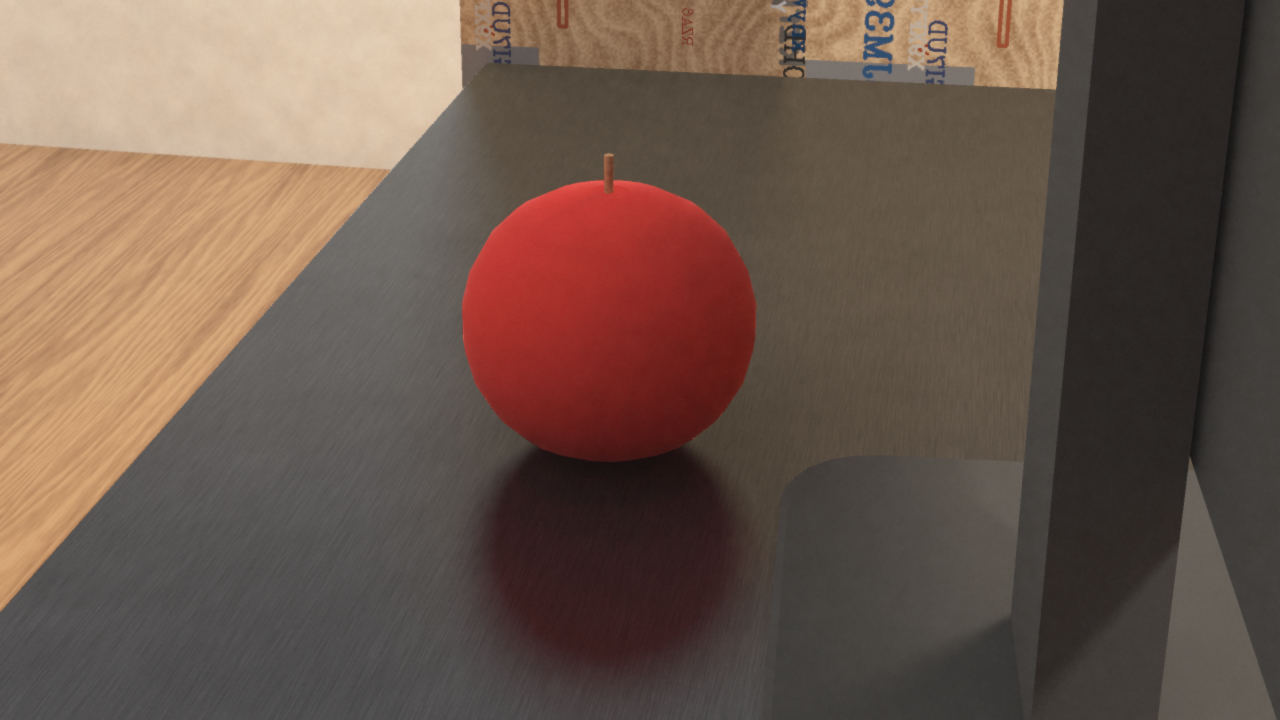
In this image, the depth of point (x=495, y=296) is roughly 53.3 centimetres.
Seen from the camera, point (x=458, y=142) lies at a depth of 83.3 centimetres.
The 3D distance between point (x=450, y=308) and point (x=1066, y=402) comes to 31.4 centimetres.
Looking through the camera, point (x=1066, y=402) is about 38.7 centimetres away.
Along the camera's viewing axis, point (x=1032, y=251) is 71.8 centimetres out.
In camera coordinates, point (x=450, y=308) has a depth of 66.7 centimetres.
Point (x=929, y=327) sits 65.3 centimetres from the camera.
